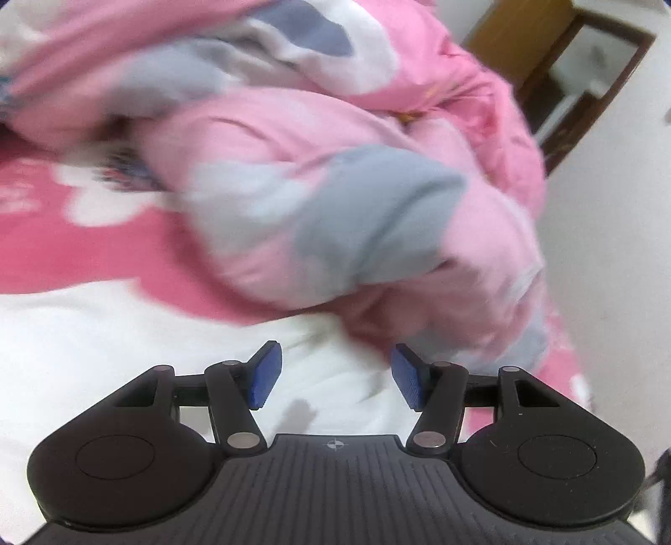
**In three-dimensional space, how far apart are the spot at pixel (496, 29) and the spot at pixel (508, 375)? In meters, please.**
1.852 m

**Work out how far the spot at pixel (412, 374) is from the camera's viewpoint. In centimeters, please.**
10.2 cm

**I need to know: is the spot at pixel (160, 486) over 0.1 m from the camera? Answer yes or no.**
no

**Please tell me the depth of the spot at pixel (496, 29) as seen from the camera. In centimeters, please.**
109.6 cm

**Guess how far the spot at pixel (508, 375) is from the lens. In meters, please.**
0.085 m

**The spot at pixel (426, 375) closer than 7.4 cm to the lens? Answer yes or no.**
no

